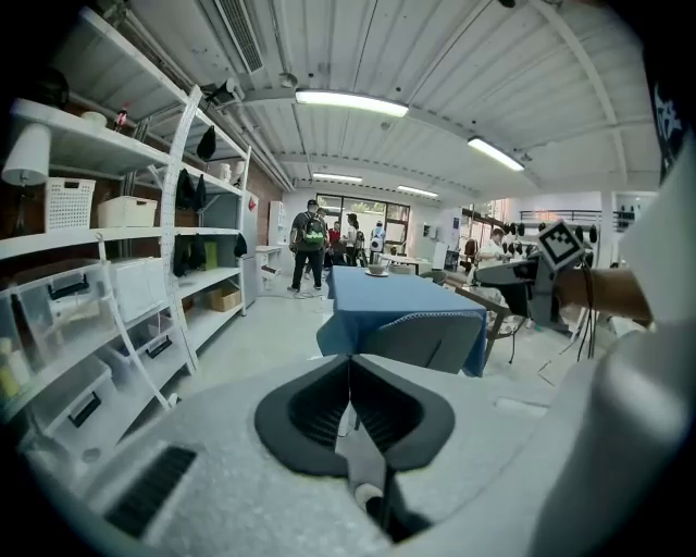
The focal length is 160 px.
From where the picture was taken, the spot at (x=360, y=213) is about 197 inches away.
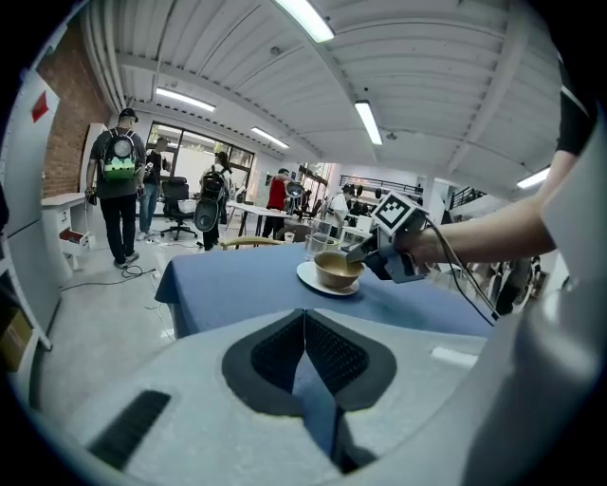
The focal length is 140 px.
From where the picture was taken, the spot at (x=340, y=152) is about 156 inches away.
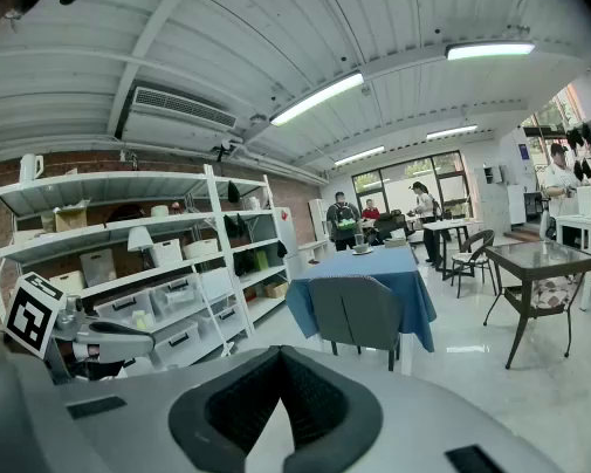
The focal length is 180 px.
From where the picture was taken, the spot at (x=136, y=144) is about 59 inches away.
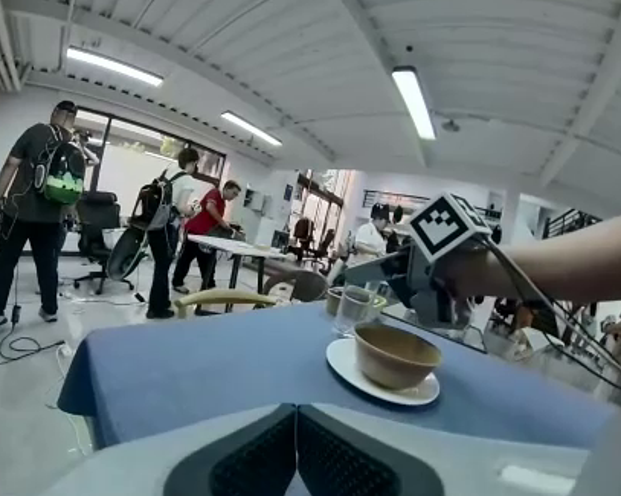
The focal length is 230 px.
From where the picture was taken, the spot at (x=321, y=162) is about 198 inches away.
